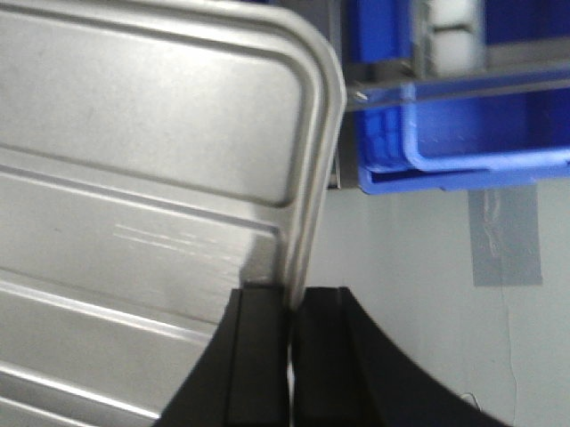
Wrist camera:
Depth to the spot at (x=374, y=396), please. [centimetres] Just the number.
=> 6.8
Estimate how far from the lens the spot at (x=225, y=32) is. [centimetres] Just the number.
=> 12.0
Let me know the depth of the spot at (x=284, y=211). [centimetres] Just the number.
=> 12.7
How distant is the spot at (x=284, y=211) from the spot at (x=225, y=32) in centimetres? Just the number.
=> 5.1
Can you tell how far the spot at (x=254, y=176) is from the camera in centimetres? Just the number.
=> 12.7
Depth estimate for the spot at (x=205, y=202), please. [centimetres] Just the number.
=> 13.1
